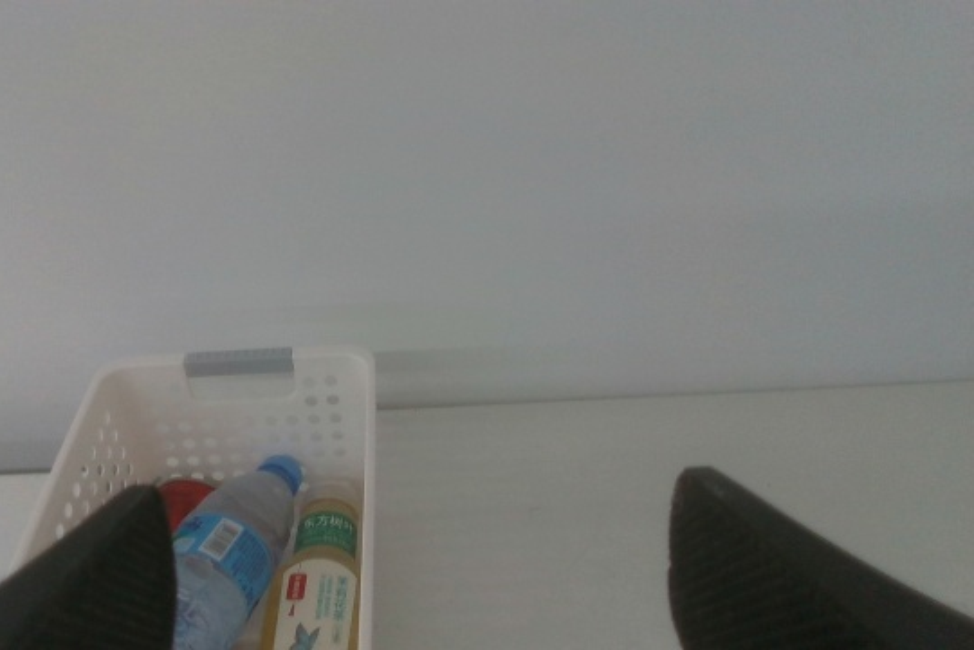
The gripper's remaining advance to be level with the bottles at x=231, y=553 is 28.0 centimetres.
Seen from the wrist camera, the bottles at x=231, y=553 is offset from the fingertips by 9.6 centimetres to the left.
